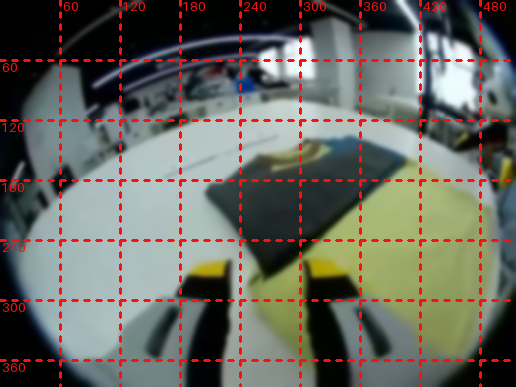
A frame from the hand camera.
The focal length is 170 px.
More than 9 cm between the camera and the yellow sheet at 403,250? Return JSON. {"result": true}
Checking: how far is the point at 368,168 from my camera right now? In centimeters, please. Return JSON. {"result_cm": 23.8}
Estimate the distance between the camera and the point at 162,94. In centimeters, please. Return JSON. {"result_cm": 404.4}
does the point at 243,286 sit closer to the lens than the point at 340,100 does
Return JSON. {"result": true}
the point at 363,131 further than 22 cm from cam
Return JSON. {"result": true}
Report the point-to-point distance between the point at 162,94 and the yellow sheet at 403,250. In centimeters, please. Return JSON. {"result_cm": 606.2}
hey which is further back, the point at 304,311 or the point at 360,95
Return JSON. {"result": "point at 360,95"}
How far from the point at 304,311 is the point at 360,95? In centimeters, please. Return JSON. {"result_cm": 527.3}
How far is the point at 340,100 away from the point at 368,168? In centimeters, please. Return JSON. {"result_cm": 409.8}
